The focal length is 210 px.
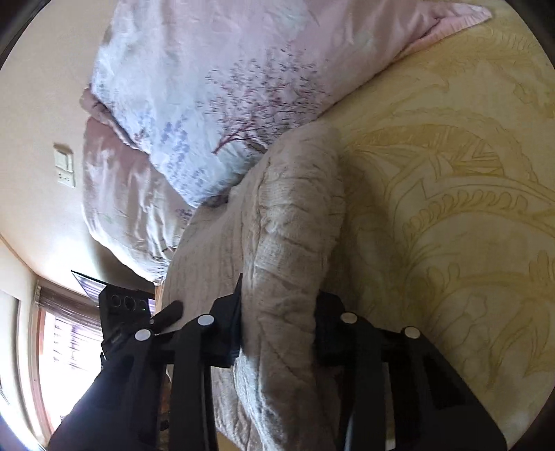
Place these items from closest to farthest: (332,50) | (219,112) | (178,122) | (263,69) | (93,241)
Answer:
(332,50) → (263,69) → (219,112) → (178,122) → (93,241)

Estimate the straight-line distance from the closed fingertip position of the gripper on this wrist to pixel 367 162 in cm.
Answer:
9.9

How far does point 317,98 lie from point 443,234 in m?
0.14

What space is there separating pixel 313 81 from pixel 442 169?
0.12m

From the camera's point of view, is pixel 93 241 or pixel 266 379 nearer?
pixel 266 379

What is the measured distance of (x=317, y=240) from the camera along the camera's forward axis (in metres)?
0.10

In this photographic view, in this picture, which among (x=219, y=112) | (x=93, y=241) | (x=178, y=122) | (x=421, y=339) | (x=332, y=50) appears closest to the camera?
(x=421, y=339)

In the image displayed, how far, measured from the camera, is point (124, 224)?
40.3 cm

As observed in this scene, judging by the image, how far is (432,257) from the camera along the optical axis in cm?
8.2

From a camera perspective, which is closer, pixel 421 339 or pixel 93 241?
pixel 421 339

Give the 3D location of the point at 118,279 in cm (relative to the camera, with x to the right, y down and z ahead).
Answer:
(-88.7, 30.0, 93.0)

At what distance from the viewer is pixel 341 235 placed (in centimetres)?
13.3

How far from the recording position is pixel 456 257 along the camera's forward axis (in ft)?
0.24

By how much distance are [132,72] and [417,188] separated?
0.32m

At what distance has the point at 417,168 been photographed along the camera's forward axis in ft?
0.33

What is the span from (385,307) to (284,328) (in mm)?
55

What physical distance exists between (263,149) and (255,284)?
158 millimetres

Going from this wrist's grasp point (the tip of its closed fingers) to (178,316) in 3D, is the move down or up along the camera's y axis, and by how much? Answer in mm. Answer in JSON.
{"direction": "down", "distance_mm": 56}

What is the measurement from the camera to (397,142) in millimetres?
115

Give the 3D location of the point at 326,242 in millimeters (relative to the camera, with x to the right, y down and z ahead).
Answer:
(25, 8, 105)

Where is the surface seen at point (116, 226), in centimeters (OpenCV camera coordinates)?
(-38.2, 0.1, 40.6)

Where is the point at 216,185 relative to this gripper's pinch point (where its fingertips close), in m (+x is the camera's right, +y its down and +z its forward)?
(-0.078, -0.088, 0.134)

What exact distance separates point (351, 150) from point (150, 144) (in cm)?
27.4

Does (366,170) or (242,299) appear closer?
(242,299)

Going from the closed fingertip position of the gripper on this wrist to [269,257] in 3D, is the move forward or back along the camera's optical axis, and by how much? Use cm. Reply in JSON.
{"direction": "back", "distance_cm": 3.1}

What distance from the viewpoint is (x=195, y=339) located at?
67mm

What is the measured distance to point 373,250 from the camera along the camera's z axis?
111 mm
